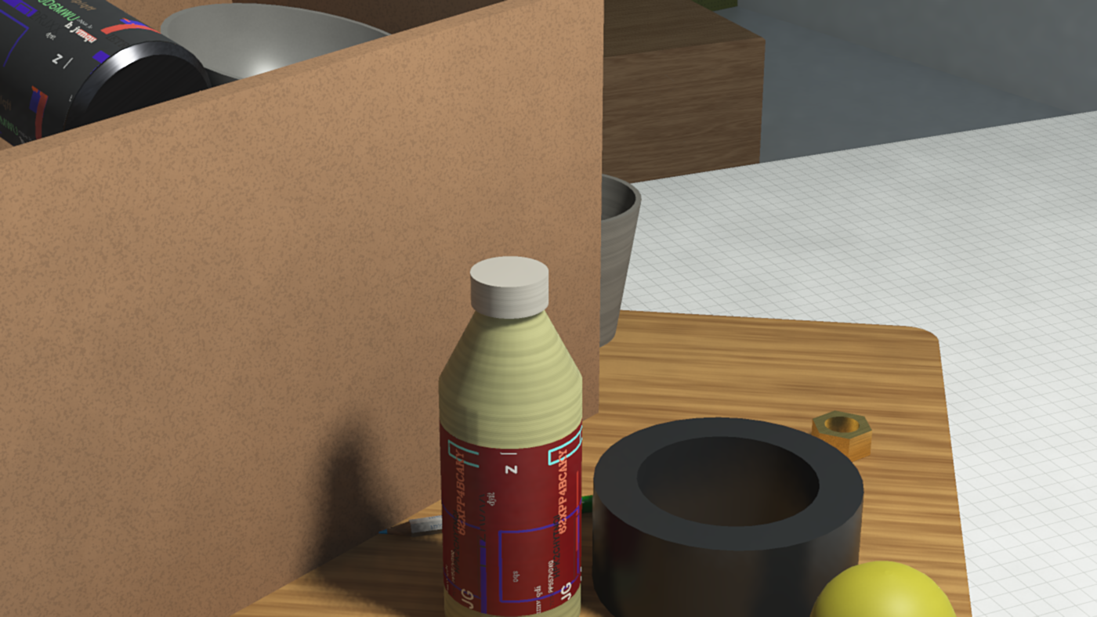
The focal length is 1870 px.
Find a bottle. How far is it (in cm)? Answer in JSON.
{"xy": [511, 453], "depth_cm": 71.7}
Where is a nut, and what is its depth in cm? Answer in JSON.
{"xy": [845, 433], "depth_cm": 89.1}
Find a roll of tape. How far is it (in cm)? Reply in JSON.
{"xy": [722, 492], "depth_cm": 82.7}
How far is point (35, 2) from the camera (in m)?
0.780
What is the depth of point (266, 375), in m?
0.753
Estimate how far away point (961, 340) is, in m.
1.018
